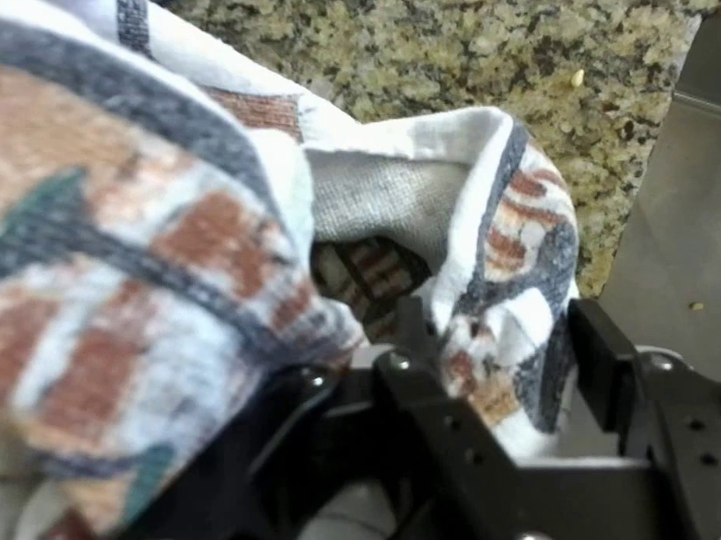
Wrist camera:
Q1. How much farther from the viewer is the spot at pixel (589, 199) than the spot at pixel (425, 423) (inches)? Tell me briefly.
A1. by 6.1 inches

Q2. How much farther from the viewer is the spot at pixel (281, 52) than the spot at pixel (419, 412) (inches)? Tell me briefly.
A2. by 5.6 inches

Q3. How much farther from the viewer is the spot at pixel (361, 347) than the spot at pixel (467, 451) (inches)? Tell me briefly.
A3. by 2.0 inches

